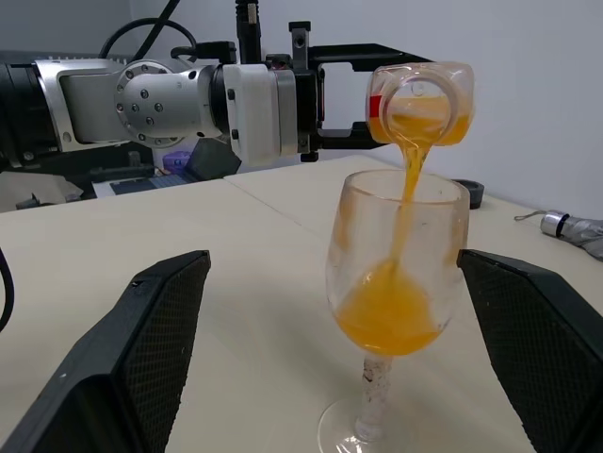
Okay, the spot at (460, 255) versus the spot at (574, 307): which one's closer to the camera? The spot at (574, 307) is nearer the lens.
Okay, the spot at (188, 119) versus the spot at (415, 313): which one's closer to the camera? The spot at (415, 313) is nearer the lens.
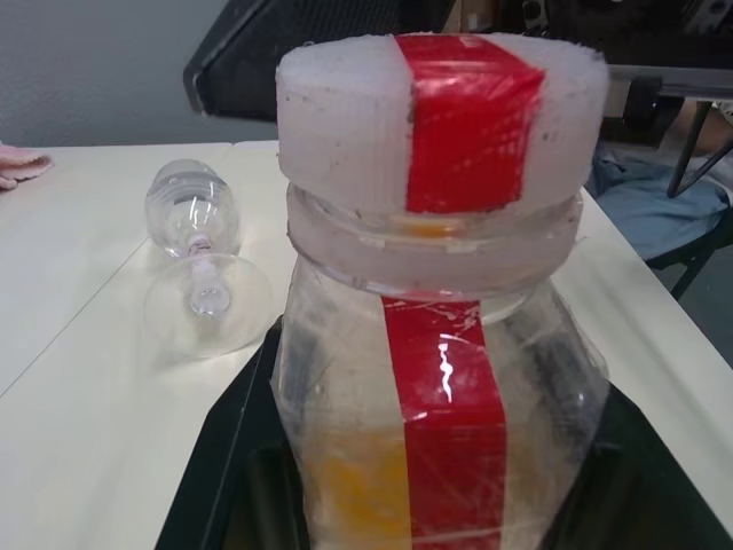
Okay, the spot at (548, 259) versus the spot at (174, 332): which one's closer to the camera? The spot at (548, 259) is nearer the lens.
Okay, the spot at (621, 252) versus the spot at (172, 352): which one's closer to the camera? The spot at (172, 352) is nearer the lens.
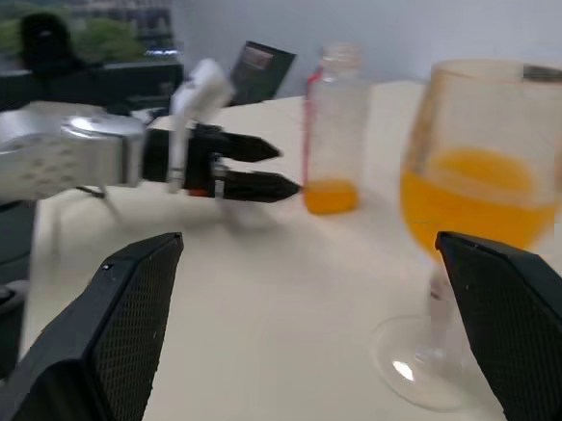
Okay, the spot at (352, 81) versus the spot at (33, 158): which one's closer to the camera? The spot at (33, 158) is nearer the lens.
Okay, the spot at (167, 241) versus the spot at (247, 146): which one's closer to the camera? The spot at (167, 241) is nearer the lens.
